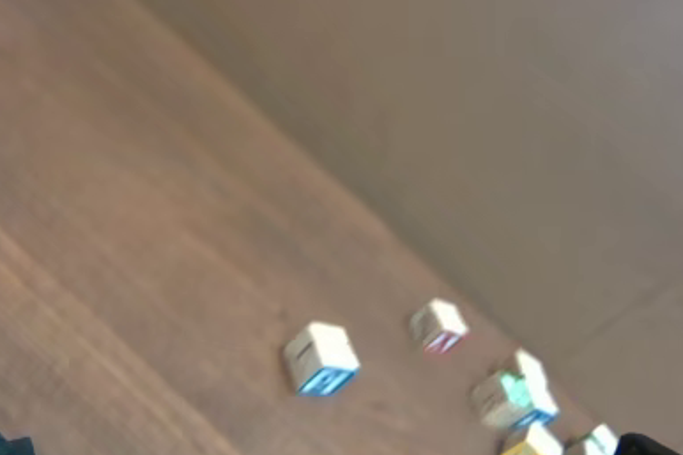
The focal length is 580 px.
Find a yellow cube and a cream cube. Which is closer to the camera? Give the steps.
Yellow cube: at (533, 448), depth: about 42.0 cm
Cream cube: at (321, 358), depth: about 33.3 cm
Comparison: 33.3 < 42.0
Closer: cream cube
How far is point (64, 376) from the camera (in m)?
0.26
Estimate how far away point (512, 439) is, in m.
0.44
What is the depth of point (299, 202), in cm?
52.5
